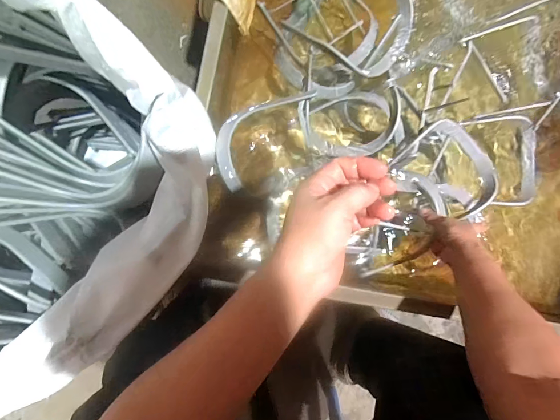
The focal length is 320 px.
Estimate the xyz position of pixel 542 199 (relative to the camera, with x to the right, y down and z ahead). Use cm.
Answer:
(53.1, -2.1, 65.1)

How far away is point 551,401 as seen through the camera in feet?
0.84

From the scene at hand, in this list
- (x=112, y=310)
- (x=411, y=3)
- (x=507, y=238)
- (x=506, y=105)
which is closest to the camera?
(x=112, y=310)

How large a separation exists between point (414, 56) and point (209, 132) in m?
0.42

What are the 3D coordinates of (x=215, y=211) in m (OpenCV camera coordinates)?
(-0.106, 0.002, 0.523)

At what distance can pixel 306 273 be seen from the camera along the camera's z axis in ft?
0.72

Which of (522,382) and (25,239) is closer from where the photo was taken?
(522,382)

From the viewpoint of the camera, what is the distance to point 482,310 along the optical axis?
35.5 cm

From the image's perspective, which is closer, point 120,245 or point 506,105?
point 120,245

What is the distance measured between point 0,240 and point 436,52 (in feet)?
2.24

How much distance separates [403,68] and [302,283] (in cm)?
50.4

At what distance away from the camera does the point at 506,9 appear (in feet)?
1.88

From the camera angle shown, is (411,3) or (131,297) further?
(411,3)

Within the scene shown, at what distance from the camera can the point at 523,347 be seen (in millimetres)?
301

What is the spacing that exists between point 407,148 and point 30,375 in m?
0.58

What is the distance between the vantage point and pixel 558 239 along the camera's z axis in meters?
0.65

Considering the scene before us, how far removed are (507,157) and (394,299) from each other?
436mm

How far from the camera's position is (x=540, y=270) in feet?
2.16

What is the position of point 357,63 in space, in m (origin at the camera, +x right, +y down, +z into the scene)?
(0.137, -0.261, 0.570)

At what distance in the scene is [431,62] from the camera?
1.836ft

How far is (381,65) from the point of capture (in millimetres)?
581

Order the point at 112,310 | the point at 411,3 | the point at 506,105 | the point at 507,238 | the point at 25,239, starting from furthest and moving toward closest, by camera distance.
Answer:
the point at 507,238 > the point at 506,105 > the point at 411,3 > the point at 25,239 > the point at 112,310

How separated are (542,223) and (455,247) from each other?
354 mm
